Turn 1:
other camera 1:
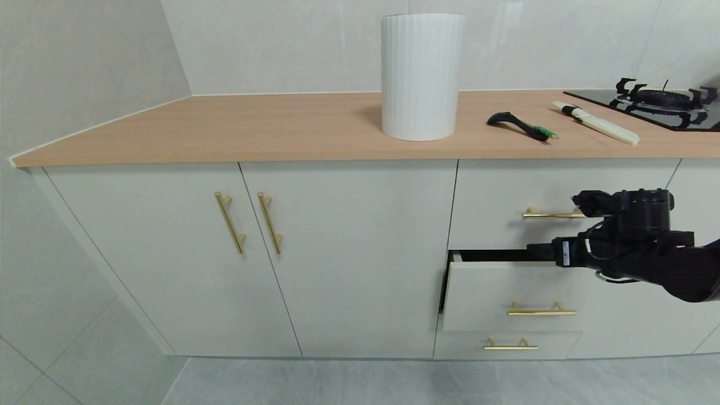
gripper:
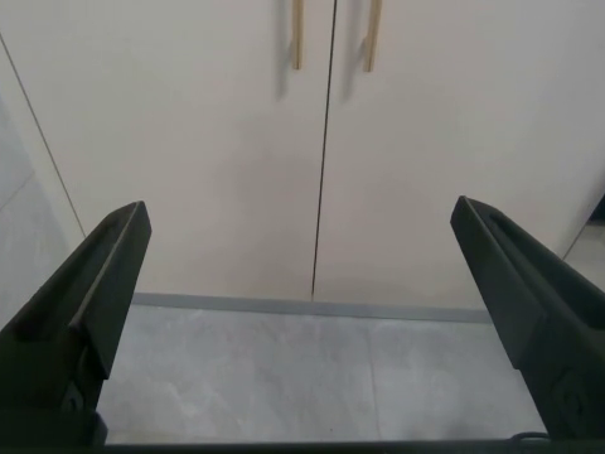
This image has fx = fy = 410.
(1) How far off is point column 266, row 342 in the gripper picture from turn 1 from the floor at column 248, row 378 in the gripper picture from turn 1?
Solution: 8.2 cm.
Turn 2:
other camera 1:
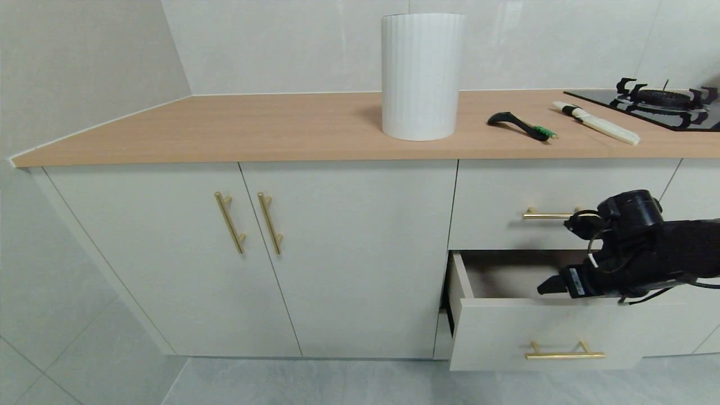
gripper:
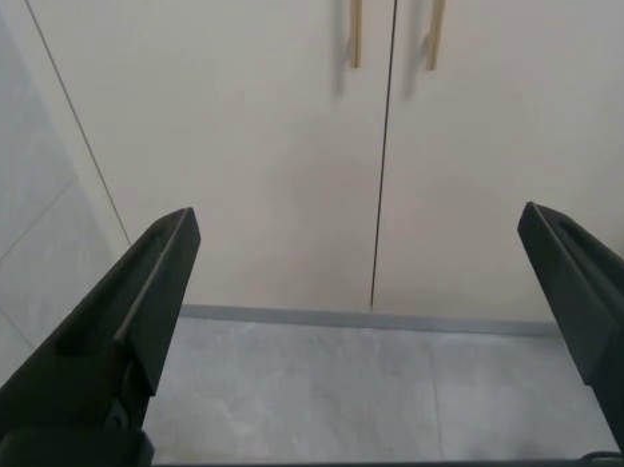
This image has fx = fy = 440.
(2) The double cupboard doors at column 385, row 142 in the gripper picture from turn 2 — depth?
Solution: 54.4 cm.
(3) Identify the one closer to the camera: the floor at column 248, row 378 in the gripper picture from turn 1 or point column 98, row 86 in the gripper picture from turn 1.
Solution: Point column 98, row 86 in the gripper picture from turn 1.
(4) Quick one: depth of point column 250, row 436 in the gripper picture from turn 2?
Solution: 71.5 cm.
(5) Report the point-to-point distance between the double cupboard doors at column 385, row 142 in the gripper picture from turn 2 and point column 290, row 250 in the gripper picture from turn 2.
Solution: 22.9 cm.
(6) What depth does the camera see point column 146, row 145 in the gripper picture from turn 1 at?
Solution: 54.3 cm.
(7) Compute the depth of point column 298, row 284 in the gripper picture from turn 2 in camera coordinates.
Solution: 72.7 cm.
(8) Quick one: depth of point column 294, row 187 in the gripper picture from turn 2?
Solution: 59.6 cm.
